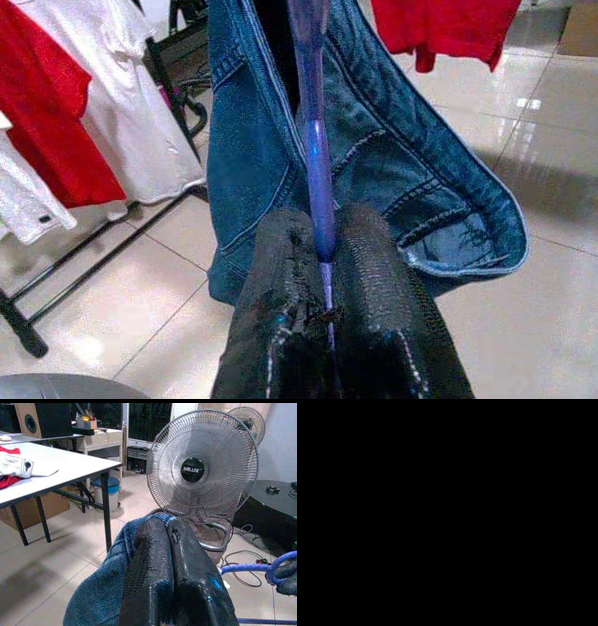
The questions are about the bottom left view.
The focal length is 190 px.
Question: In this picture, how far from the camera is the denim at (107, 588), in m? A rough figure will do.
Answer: Looks like 0.10m.

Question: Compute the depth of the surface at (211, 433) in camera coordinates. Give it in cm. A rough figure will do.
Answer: 74cm from the camera.

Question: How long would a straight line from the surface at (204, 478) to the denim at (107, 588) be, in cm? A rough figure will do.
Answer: The distance is about 75cm.

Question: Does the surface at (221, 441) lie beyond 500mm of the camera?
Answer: yes

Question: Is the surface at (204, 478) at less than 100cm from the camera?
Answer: yes

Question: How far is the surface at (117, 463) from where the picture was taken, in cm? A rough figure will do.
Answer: It's roughly 87cm from the lens.

